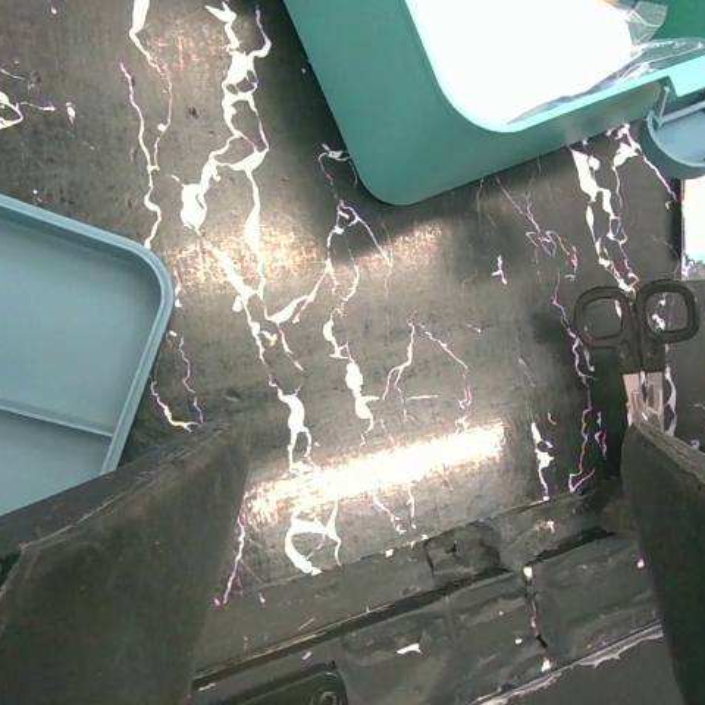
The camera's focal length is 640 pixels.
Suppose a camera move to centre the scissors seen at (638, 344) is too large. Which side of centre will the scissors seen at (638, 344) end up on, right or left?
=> Left
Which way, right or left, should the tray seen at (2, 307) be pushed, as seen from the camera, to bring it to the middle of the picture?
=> Right
